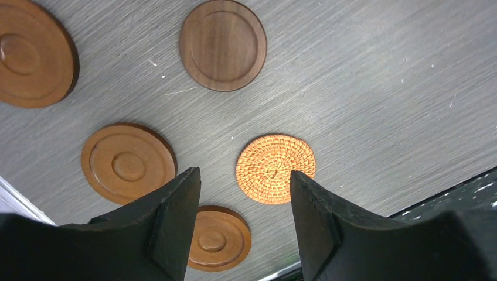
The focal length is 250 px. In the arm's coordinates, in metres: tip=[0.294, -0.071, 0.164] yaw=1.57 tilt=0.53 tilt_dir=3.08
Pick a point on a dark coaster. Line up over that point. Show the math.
Dark coaster: pixel (223, 43)
Going straight down, the gripper lands at: (241, 113)
Offset right in the picture ≈ -0.018 m
Offset up in the picture ≈ 0.075 m
Picture right, in the arm's axes = (cos(yaw), sin(yaw)) = (cos(1.57), sin(1.57)) = (0.001, 1.000)
Picture up, in the arm's axes = (-sin(yaw), cos(yaw)) = (-1.000, 0.001)
Move = offset right × picture right + offset up × picture up = -0.018 × (0.001, 1.000) + 0.075 × (-1.000, 0.001) = (-0.075, -0.018) m
Target = tip + move = (0.294, -0.071) + (-0.075, -0.018) = (0.219, -0.089) m
Length of the move = √((-0.075)² + (-0.018)²) = 0.077 m
Already lined up (within 0.02 m)? 0.077 ≥ 0.02, so no
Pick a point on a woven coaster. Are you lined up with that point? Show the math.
Woven coaster: pixel (275, 168)
Going straight down, the gripper lands at: (241, 113)
Offset right in the picture ≈ 0.042 m
Offset up in the picture ≈ -0.071 m
Picture right, in the arm's axes = (cos(yaw), sin(yaw)) = (cos(1.57), sin(1.57)) = (0.001, 1.000)
Picture up, in the arm's axes = (-sin(yaw), cos(yaw)) = (-1.000, 0.001)
Move = offset right × picture right + offset up × picture up = 0.042 × (0.001, 1.000) + (-0.071) × (-1.000, 0.001) = (0.071, 0.042) m
Target = tip + move = (0.294, -0.071) + (0.071, 0.042) = (0.365, -0.029) m
Length of the move = √(0.071² + 0.042²) = 0.082 m
Lined up (within 0.02 m)? 0.082 ≥ 0.02, so no
